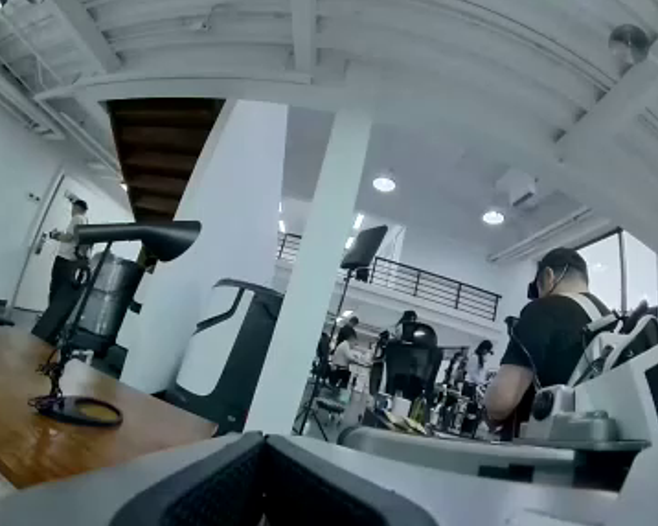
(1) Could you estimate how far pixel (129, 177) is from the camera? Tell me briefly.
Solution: The camera sees pixel (129, 177) at a depth of 2.6m.
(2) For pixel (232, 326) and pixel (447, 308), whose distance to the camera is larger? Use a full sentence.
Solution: Of the two, pixel (232, 326) and pixel (447, 308), the farther is pixel (447, 308).
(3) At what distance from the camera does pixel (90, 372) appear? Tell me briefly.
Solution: In camera coordinates, pixel (90, 372) has a depth of 0.7m.
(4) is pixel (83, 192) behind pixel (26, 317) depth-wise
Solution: Yes
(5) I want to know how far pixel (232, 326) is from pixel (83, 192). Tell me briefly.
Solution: A string stretched from pixel (232, 326) to pixel (83, 192) would measure 3.7m.
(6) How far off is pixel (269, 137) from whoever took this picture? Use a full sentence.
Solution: The distance between the camera and pixel (269, 137) comes out to 3.0m.
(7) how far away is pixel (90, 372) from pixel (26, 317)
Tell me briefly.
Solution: Taking depth into account, pixel (26, 317) and pixel (90, 372) are 3.3m apart.
